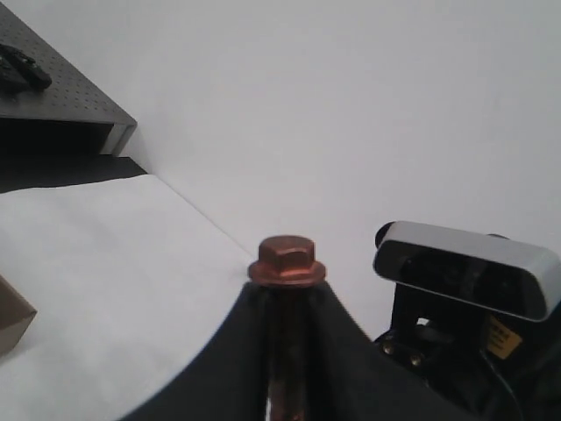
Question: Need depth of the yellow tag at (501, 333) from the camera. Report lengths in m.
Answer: Roughly 0.228 metres.

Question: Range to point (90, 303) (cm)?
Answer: Depth: 48.4 centimetres.

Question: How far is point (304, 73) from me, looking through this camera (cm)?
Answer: 69.8 centimetres.

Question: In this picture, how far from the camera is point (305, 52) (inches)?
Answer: 27.3 inches from the camera.

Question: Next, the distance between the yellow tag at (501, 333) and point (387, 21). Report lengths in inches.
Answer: That's roughly 20.8 inches.

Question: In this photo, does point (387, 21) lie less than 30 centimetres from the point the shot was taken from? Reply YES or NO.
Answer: NO

